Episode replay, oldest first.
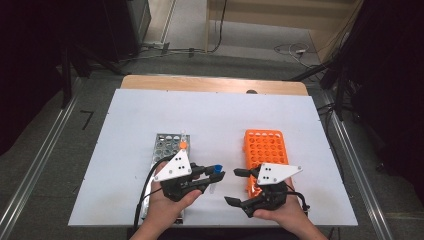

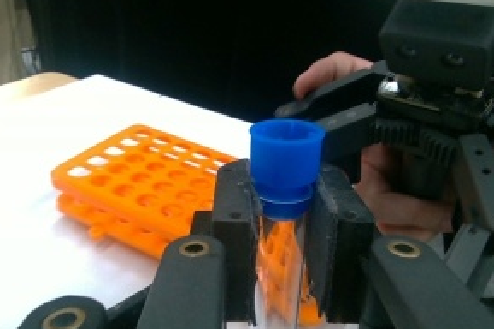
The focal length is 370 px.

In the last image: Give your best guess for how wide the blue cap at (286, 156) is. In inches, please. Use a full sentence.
The width of the blue cap at (286, 156) is 0.7 inches.
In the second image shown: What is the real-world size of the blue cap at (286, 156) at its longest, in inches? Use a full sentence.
The maximum extent of the blue cap at (286, 156) is roughly 1.1 inches.
